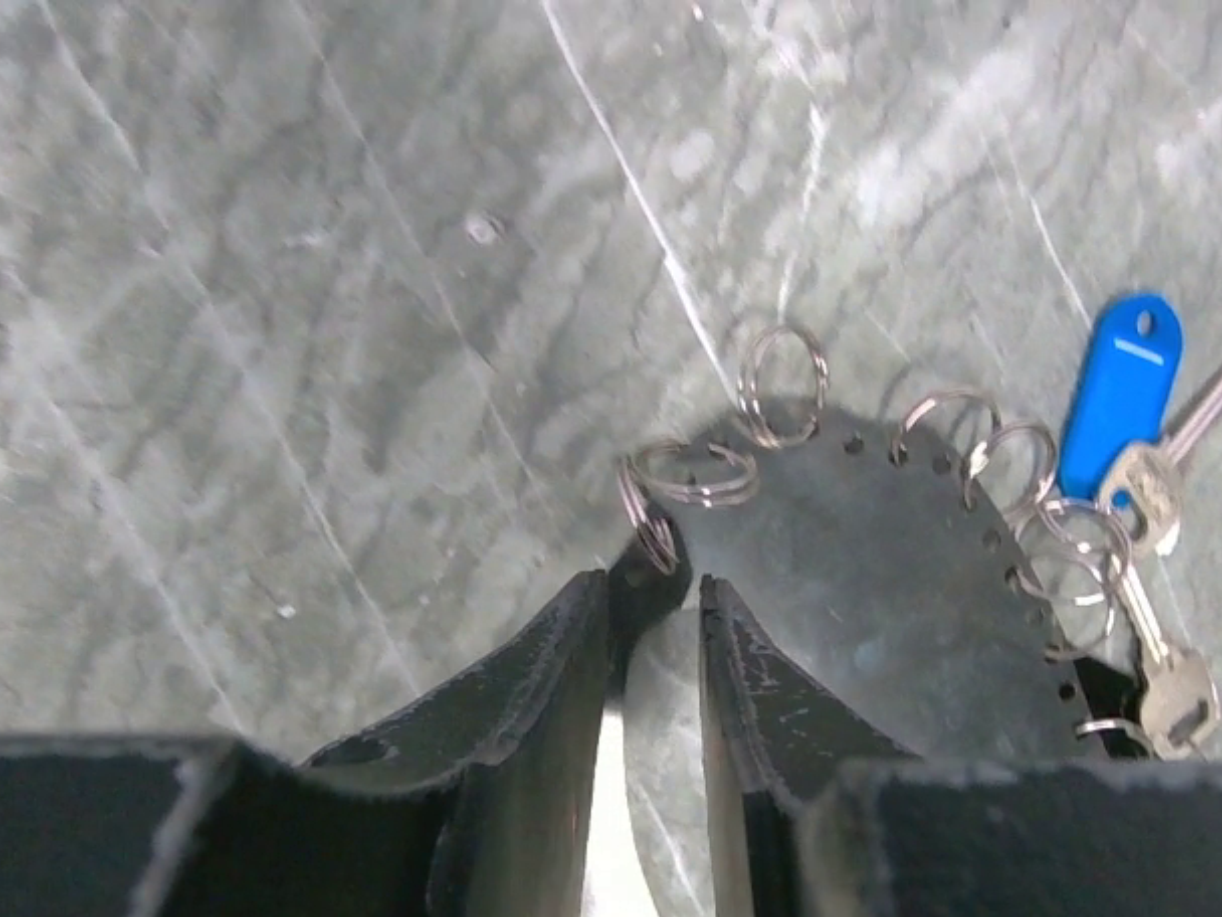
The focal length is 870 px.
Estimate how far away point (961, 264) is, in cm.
17.6
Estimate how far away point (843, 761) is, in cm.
7.4
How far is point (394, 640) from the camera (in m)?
0.157
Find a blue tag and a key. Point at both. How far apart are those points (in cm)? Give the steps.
Blue tag: at (1132, 360), depth ≈ 18.7 cm
Key: at (1144, 473), depth ≈ 19.1 cm
Difference across the image ≈ 2.5 cm
Depth difference = 19.1 - 18.7 = 0.4 cm
Distance = √(difference across the image² + depth difference²) = √(2.5² + 0.4²) = 2.5 cm
